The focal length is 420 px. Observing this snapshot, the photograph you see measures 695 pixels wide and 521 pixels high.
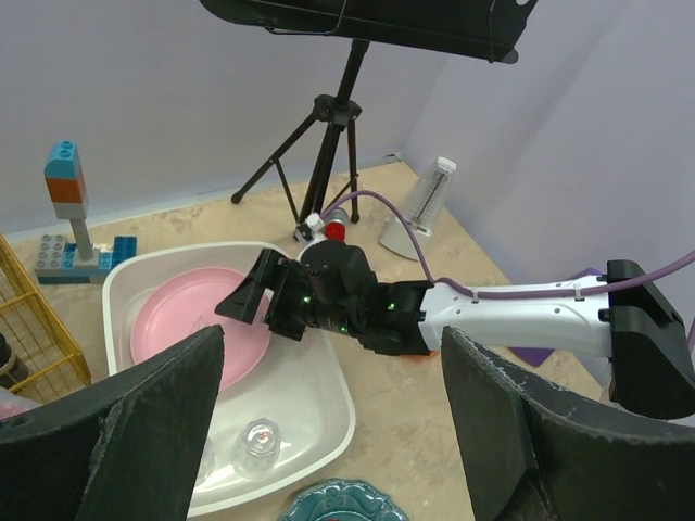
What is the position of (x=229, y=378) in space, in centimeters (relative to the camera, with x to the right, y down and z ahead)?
(-17.6, 16.1, 59.6)

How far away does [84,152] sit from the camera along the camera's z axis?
2.085 feet

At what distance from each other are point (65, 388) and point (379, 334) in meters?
0.416

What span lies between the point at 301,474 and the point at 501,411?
1.548 feet

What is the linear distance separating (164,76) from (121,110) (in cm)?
8.1

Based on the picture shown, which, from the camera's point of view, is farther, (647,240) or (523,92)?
(523,92)

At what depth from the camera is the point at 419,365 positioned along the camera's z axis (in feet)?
2.393

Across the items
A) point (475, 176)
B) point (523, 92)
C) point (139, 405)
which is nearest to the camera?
point (139, 405)

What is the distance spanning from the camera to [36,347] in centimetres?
55.1

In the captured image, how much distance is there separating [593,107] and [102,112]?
789mm

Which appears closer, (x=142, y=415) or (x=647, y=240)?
(x=142, y=415)

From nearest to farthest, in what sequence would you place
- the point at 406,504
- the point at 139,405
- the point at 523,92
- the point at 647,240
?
the point at 139,405 < the point at 406,504 < the point at 647,240 < the point at 523,92

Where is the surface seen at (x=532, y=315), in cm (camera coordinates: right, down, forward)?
(16.3, 4.7, 38.7)

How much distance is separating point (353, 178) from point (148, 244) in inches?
14.50

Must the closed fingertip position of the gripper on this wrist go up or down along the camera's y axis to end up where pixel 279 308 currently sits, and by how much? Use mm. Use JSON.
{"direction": "down", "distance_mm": 33}

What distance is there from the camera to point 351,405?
0.568 metres

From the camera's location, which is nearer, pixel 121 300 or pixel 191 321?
pixel 121 300

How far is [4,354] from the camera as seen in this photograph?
42.9 cm

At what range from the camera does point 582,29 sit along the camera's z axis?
70.4 cm

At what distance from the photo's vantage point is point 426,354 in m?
0.472

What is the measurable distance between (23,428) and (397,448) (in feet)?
2.053

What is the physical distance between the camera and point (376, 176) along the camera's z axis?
102.0 centimetres

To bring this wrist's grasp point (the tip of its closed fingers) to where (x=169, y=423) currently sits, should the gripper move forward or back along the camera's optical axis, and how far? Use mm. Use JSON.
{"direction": "back", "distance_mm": 46}

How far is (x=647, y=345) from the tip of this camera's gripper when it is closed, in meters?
0.314

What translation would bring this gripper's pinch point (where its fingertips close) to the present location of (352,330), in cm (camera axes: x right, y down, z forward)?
(0.6, 5.3, 34.3)

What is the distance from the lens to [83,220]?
0.552 metres

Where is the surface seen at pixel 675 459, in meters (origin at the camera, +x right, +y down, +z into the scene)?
(0.034, 0.021, 0.044)
